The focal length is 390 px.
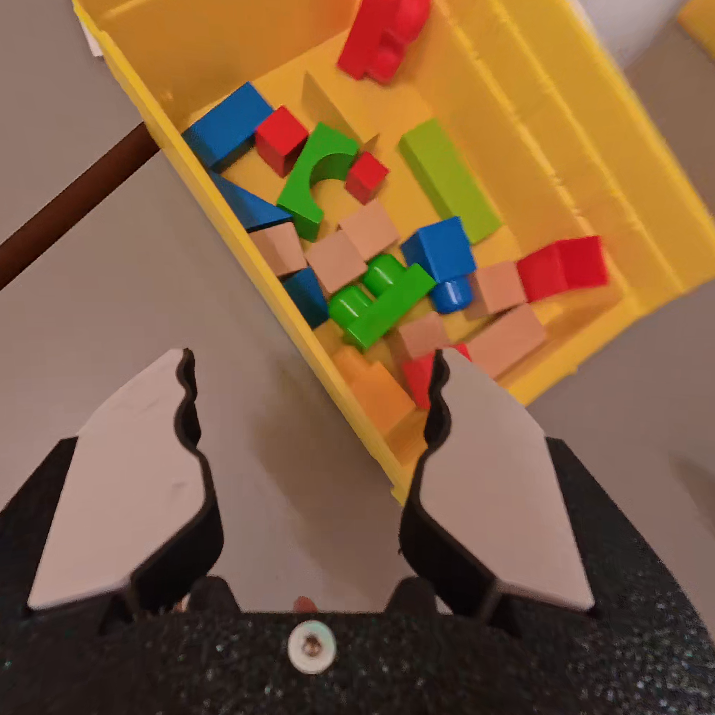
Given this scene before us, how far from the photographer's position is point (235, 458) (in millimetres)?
249

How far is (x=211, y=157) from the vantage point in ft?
0.817

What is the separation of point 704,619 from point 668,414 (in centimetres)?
16.2

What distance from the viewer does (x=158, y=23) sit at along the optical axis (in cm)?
20.2

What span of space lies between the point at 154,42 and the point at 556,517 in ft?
0.916

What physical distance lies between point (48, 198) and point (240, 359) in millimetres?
160

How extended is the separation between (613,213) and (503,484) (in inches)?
9.38

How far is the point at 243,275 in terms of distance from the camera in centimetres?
26.4

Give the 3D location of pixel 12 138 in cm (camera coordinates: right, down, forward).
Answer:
(-22.3, -13.9, 23.4)

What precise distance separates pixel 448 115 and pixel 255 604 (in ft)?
1.205

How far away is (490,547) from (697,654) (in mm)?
27

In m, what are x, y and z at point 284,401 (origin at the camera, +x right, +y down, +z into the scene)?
(-0.052, 0.032, 0.262)

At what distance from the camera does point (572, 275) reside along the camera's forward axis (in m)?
0.264

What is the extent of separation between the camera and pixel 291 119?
0.836ft

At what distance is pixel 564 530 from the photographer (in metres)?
0.070

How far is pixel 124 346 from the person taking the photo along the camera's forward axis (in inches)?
9.37

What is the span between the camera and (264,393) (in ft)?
0.848

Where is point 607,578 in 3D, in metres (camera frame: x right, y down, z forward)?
(0.038, 0.035, 0.063)
